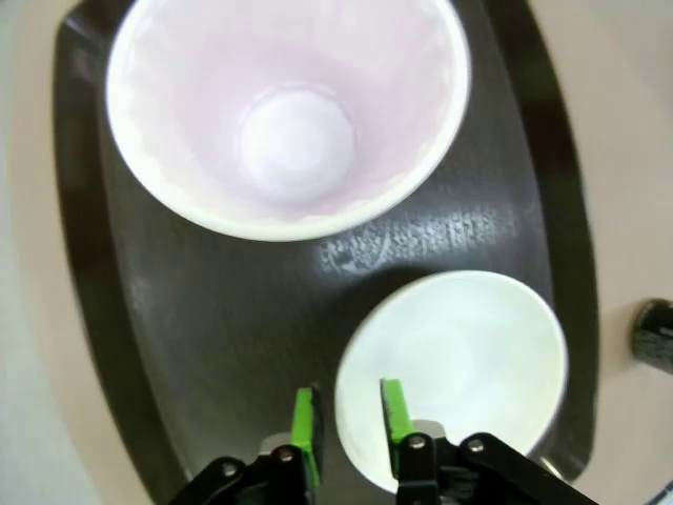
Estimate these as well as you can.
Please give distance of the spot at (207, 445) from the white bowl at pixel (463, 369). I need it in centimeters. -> Straight-line distance, the spot at (207, 445) to the white bowl at pixel (463, 369): 15.5 cm.
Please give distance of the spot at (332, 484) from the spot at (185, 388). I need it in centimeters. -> Straight-line distance, the spot at (332, 484) to the spot at (185, 388): 10.7 cm.
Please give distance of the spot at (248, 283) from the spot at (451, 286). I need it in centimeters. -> Straight-line distance, the spot at (248, 283) to the spot at (451, 286): 10.3 cm.
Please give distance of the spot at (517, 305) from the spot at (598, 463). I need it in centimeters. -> Straight-line distance, the spot at (517, 305) to the spot at (598, 463): 21.2 cm.
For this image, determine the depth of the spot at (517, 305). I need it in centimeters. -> Measured from the camera, the spot at (517, 305) is 15.8 cm away.
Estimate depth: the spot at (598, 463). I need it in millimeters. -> The z-distance from the camera to the spot at (598, 463) is 228 mm.
